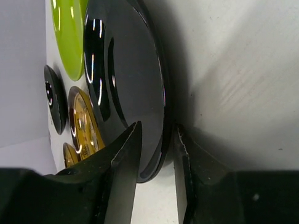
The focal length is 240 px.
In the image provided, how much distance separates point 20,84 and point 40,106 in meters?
0.145

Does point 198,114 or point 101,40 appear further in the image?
point 101,40

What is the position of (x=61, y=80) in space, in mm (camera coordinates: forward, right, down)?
(491, -174, -62)

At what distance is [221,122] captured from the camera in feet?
0.384

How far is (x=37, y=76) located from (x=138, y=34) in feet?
2.205

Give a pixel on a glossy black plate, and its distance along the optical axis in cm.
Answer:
(119, 61), 19.7 cm

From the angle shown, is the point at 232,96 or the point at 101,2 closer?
the point at 232,96

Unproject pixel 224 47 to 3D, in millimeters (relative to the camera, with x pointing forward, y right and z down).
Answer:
(106, 34, -29)

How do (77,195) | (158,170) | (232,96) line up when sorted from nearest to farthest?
(77,195) → (232,96) → (158,170)

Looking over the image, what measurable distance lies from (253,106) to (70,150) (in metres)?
0.415

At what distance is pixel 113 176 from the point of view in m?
0.077

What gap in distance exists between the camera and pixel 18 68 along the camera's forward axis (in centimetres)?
68.5

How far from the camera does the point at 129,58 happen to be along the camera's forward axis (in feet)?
0.592

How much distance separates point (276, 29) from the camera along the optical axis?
0.272 feet

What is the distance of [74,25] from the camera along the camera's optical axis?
302 mm

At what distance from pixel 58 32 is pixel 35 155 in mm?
813

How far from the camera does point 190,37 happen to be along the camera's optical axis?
0.124 metres

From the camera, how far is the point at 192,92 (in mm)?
132
